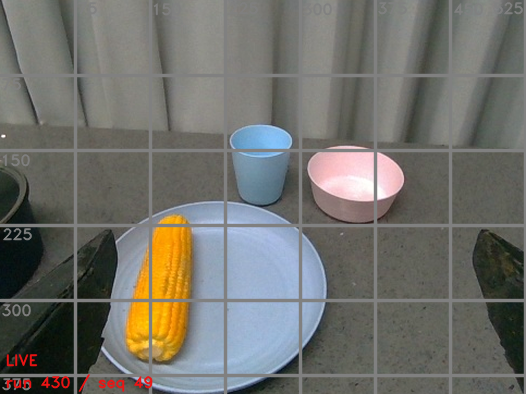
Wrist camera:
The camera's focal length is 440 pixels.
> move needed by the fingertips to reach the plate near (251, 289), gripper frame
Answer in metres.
Move the gripper 0.009 metres left, 0.279 metres down and 0.230 metres forward.
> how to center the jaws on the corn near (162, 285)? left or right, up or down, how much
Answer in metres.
Shift it 0.087 metres left and 0.232 metres down.
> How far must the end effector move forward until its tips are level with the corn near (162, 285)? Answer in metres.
0.193 metres ahead.
